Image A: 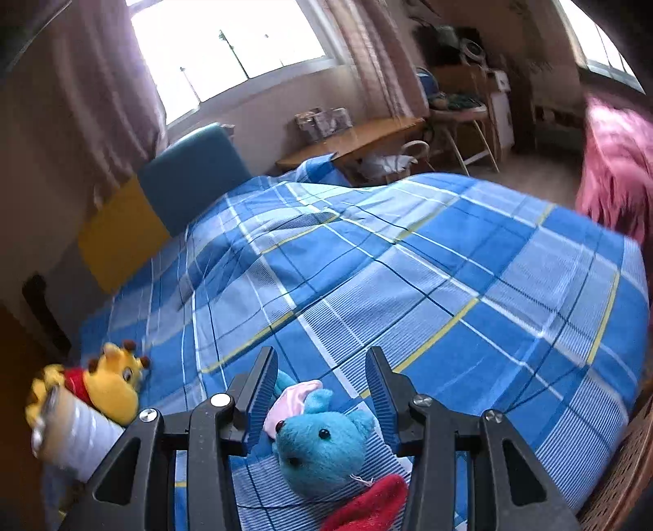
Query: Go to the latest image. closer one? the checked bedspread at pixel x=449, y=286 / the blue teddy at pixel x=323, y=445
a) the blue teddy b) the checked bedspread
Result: a
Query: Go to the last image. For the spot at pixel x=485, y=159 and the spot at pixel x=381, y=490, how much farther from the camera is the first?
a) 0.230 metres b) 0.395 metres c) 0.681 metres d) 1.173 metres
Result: d
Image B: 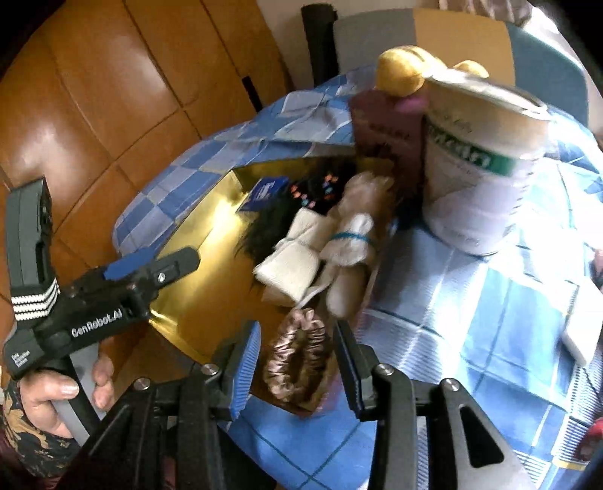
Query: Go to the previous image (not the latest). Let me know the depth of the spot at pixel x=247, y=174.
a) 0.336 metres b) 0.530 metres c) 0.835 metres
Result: c
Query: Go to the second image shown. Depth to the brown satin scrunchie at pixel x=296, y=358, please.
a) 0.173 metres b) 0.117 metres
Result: a
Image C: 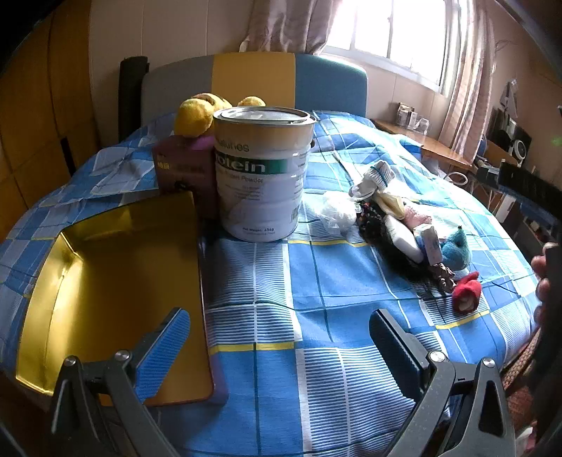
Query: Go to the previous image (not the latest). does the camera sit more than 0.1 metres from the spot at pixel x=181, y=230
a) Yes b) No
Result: a
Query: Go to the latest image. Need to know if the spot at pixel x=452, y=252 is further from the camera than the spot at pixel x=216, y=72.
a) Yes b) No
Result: b
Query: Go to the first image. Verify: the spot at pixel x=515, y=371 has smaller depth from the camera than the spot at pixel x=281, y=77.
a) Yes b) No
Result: a
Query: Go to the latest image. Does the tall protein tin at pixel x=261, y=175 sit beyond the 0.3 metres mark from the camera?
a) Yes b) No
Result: b
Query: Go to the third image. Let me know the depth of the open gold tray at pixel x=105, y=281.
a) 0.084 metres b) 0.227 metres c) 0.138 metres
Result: b
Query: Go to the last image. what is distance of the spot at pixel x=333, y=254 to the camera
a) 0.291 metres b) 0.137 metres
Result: a
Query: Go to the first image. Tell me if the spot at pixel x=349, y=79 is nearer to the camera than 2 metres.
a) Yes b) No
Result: a
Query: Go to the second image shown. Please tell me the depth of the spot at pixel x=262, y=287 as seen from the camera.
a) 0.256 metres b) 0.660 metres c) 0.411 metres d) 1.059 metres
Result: a
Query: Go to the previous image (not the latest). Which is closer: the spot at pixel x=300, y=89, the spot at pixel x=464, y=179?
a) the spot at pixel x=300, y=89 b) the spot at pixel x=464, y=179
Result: b
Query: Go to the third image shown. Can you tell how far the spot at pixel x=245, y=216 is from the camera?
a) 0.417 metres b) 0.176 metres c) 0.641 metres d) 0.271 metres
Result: d
